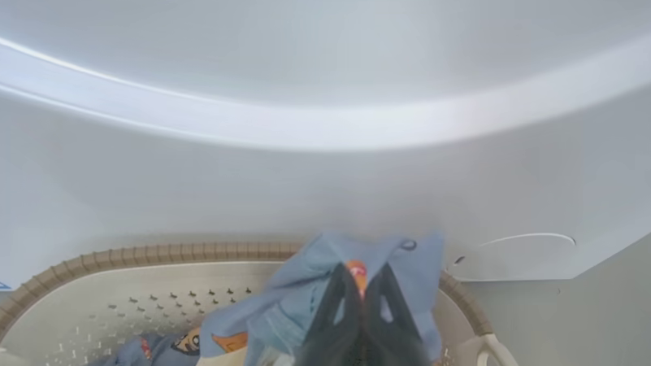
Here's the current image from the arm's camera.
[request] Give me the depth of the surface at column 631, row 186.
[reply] 211mm
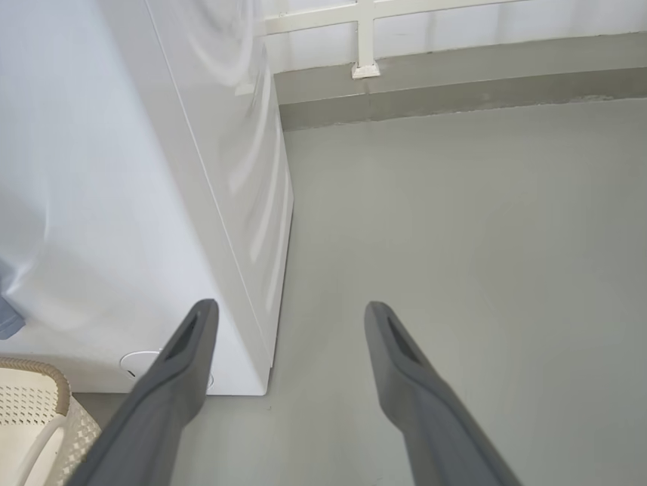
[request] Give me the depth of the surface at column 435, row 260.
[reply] 556mm
